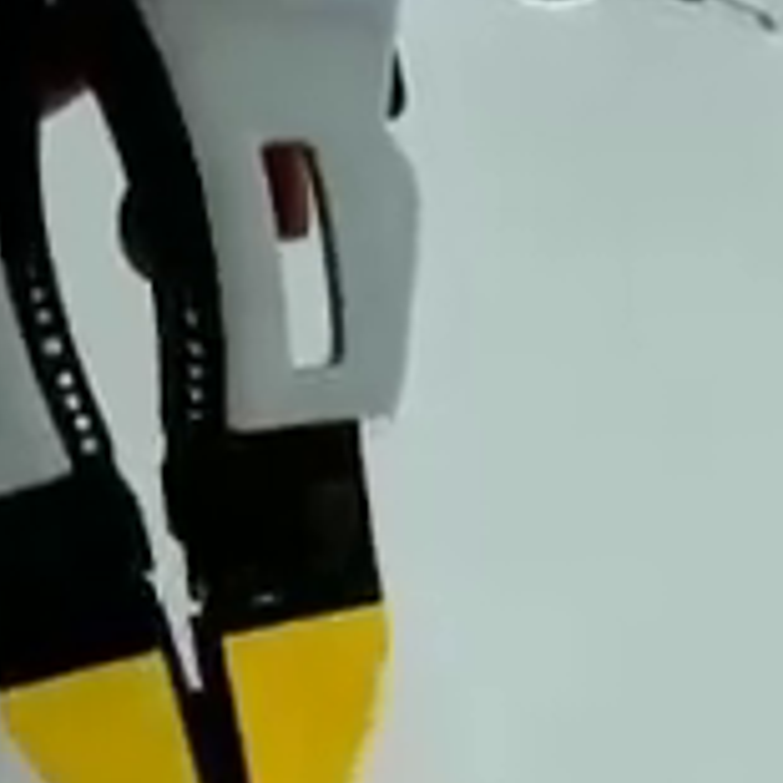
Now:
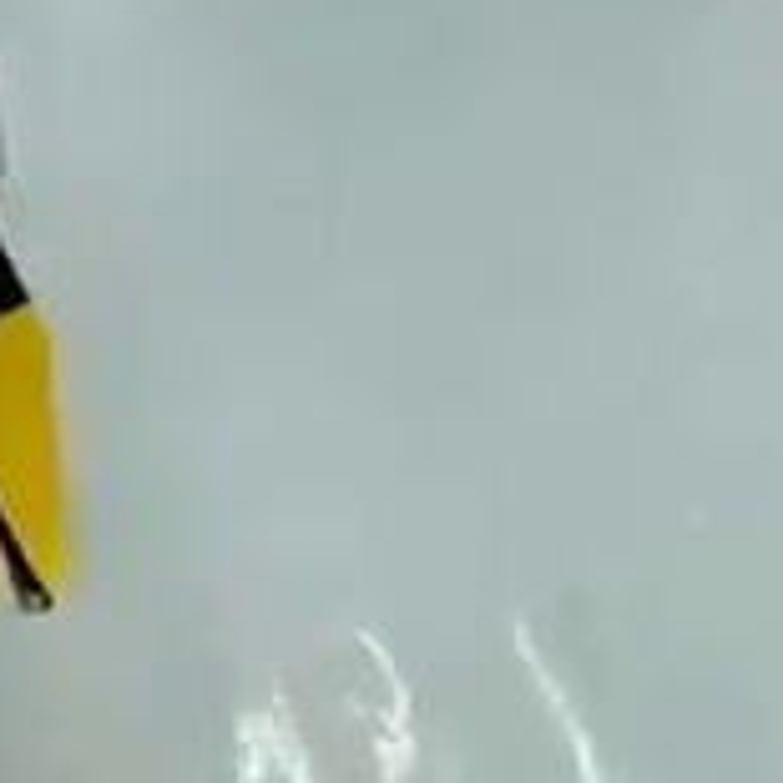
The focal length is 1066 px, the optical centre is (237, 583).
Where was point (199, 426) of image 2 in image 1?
[451, 592]
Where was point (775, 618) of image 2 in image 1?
out of view
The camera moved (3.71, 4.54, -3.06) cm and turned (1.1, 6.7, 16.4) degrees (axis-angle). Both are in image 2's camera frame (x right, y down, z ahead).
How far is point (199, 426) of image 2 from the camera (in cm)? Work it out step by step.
In image 1: (451, 592)
Lens distortion: small
With the camera's turn undone = (451, 592) rotated by (-1.1, -6.7, -16.4) degrees = (322, 570)
Parallax in y = 570 − 426 = 144 px
Pixels from centre = 570 − 583 = -13 px
Depth = (focal length × move down − pixels from centre × move ahead) / parallax = (1066 × 4.54 − (-13) × (-3.06)) / 144 = (4839.64 − 39.78) / 144 = 4799.86 / 144 = 33.3 cm
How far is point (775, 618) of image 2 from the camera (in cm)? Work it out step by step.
In image 1: out of view, so can't triangulate
Depth ≈ 29.5 cm
